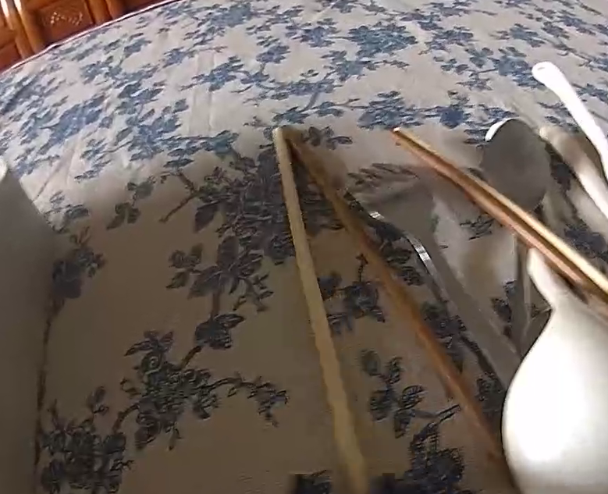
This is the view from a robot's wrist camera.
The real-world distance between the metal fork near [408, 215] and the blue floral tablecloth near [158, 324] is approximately 10.3 centimeters.
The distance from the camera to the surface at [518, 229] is 16.8 centimeters.
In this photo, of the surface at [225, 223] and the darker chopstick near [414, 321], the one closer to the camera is the darker chopstick near [414, 321].
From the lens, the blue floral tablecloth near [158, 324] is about 17.3 centimeters away.
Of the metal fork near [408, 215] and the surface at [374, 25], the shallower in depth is the metal fork near [408, 215].
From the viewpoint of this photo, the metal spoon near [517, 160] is 18.9 centimeters away.
